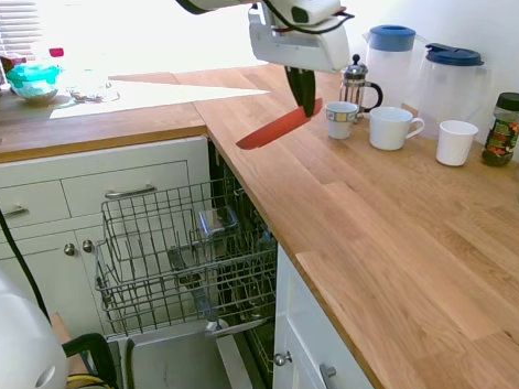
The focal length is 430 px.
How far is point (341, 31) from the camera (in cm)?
63.4
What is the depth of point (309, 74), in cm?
72.3
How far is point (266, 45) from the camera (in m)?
0.739
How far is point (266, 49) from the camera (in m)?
0.743
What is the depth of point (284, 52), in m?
0.711
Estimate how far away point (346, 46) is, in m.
0.648
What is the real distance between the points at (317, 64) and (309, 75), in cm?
5.6
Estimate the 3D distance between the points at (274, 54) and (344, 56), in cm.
13.6
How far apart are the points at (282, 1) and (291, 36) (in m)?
0.065
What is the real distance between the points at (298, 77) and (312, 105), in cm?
6.0
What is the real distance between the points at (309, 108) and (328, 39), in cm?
15.9
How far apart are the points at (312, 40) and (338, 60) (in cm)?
5.2
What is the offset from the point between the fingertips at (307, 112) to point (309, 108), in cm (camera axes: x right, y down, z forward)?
0.0, -0.4, -1.8
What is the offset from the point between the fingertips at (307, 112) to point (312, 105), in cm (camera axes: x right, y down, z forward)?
0.6, -1.0, -1.6
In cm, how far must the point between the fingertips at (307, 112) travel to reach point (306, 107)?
2.5
